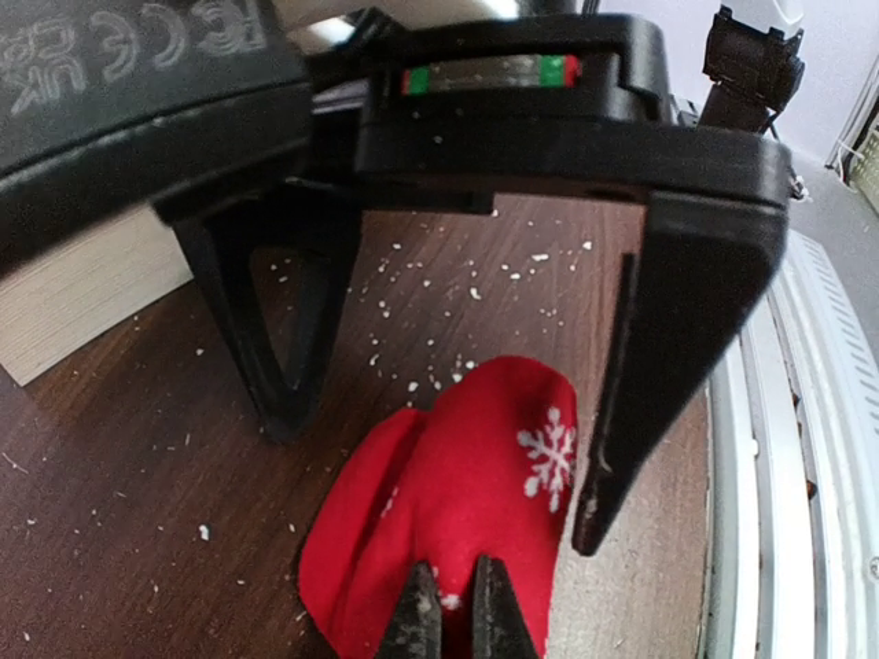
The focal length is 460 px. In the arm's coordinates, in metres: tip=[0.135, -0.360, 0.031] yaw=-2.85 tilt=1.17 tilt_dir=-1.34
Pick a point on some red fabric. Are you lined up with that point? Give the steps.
Red fabric: pixel (447, 486)
Where the gripper would land if lowered vertically: (456, 578)
Offset right in the image ≈ -0.004 m
Offset up in the image ≈ 0.018 m
Image right, in the arm's axes = (cos(yaw), sin(yaw)) = (cos(-2.85), sin(-2.85)) = (-0.958, -0.287)
Image up, in the arm's axes = (-sin(yaw), cos(yaw)) = (0.287, -0.958)
Move = offset right × image right + offset up × image up = -0.004 × (-0.958, -0.287) + 0.018 × (0.287, -0.958) = (0.009, -0.016) m
Goal = tip + move = (0.135, -0.360) + (0.009, -0.016) = (0.144, -0.376) m
Length of the move = √(0.009² + (-0.016)²) = 0.018 m
Lined up (within 0.02 m)? 0.018 < 0.02, so yes
